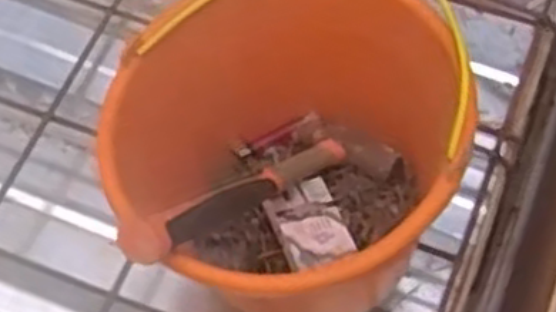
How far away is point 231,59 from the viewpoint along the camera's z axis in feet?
2.94

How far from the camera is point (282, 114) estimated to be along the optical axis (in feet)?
3.11

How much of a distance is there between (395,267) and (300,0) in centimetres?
26.1

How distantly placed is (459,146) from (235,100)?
26.5cm

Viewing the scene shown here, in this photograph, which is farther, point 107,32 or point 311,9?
point 107,32

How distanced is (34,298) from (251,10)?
351 mm

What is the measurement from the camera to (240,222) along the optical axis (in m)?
0.92

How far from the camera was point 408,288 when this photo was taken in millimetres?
1022

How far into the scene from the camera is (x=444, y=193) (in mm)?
728

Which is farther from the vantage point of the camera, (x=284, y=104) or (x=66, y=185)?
(x=66, y=185)

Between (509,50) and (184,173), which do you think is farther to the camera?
(509,50)

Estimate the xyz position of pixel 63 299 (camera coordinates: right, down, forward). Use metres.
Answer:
(-0.205, 0.138, 0.961)

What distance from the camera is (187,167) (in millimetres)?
980

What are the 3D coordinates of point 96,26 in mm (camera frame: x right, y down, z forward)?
(-201, -144, 1111)

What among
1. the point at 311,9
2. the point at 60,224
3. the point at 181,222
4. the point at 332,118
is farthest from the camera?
the point at 60,224

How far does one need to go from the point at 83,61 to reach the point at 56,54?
5.4 centimetres

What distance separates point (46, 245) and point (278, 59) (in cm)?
35.8

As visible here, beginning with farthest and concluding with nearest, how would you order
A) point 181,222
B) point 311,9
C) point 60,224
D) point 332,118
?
point 60,224, point 332,118, point 311,9, point 181,222

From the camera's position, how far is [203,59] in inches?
35.22

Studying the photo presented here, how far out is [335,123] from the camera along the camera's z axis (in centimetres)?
94.4

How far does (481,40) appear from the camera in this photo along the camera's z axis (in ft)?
3.71

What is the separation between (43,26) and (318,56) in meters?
0.39

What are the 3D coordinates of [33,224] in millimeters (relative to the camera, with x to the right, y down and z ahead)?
(-264, 74, 1085)
